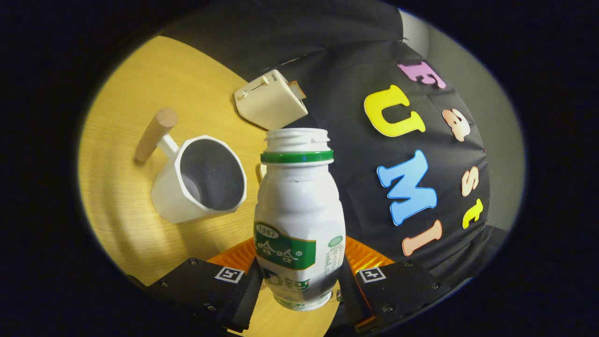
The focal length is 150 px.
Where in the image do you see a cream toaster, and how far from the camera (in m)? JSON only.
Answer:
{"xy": [269, 100], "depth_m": 0.369}

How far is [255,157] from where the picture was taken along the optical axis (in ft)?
1.393

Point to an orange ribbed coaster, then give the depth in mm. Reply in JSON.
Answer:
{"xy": [369, 257], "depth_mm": 90}

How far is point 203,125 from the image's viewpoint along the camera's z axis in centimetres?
26.9

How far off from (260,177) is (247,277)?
348 millimetres

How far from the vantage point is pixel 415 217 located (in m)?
0.609

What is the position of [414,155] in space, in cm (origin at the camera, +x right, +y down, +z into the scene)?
(56.2, -11.0, 62.6)

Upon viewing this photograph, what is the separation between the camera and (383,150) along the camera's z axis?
0.670 metres

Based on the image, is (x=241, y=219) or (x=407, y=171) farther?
(x=407, y=171)

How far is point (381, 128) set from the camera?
672 millimetres

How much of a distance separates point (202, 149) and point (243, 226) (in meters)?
0.190

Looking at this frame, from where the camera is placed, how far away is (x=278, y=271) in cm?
7.8

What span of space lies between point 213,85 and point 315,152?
0.494 m

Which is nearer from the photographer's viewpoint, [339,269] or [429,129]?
[339,269]

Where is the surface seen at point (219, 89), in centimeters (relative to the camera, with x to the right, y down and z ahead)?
(-27.0, -31.6, 36.6)

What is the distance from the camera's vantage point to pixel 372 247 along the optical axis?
0.661 meters

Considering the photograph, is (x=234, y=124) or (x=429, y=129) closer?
(x=234, y=124)

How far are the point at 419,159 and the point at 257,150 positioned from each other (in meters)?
0.750

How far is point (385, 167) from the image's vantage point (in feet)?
2.180

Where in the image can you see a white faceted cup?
(196, 187)

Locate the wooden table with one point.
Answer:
(126, 196)
